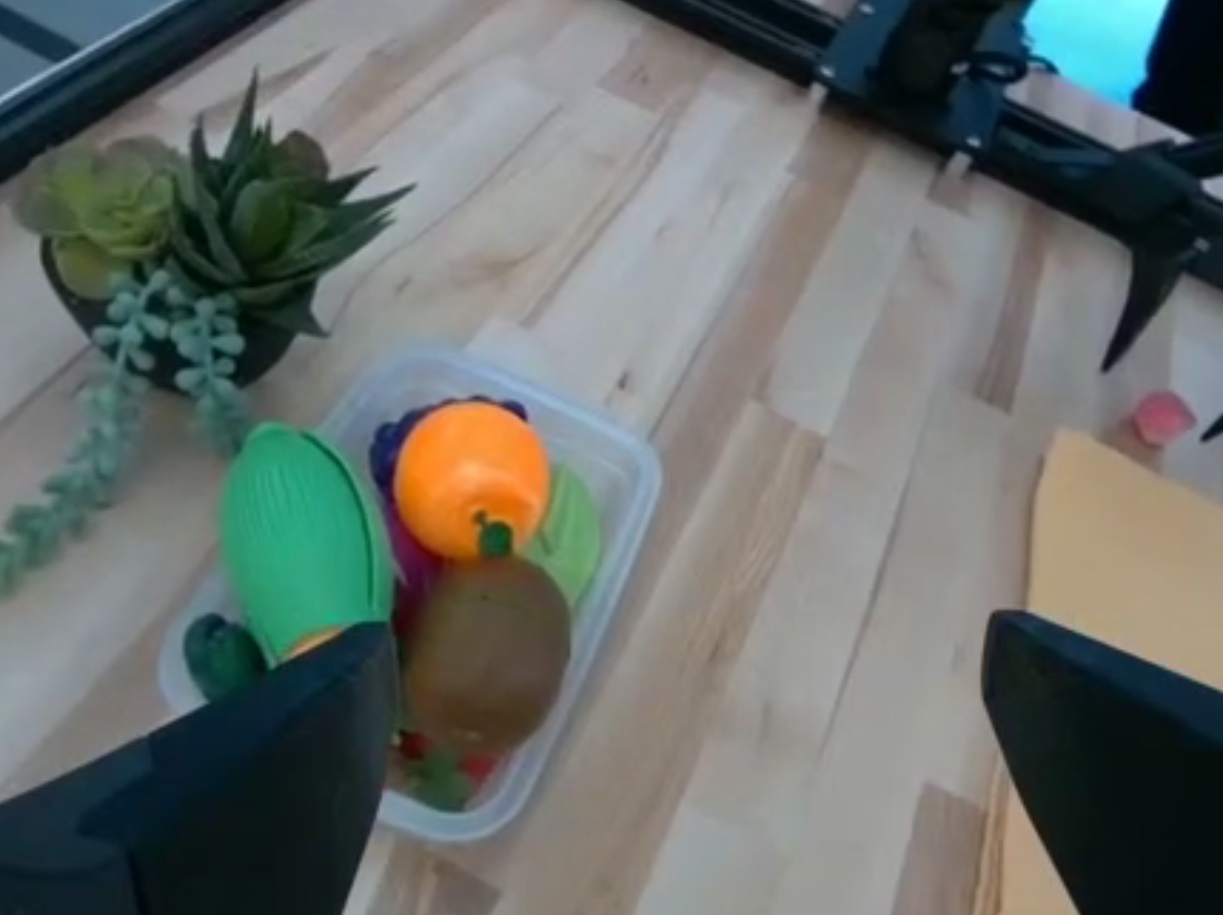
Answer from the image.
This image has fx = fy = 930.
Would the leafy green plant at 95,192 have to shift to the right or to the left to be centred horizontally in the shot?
Right
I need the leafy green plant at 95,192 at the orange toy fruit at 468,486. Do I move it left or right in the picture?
Right
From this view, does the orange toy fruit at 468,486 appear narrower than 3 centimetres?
No
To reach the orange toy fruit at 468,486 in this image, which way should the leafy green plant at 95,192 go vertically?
Down
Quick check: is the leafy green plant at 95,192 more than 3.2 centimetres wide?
Yes
